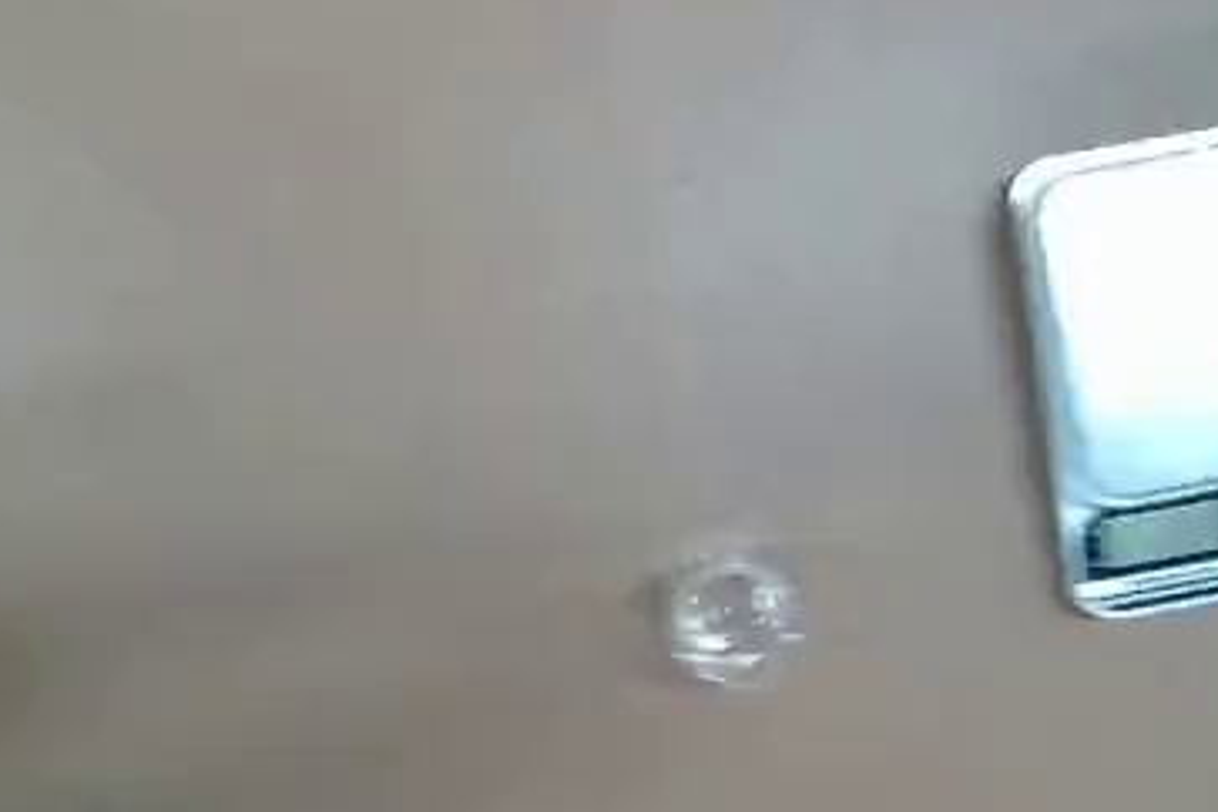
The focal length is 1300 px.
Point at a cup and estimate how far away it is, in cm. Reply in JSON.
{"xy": [729, 615], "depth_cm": 58.4}
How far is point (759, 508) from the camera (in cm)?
58.0
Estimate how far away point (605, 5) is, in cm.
56.0
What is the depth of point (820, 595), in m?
0.58
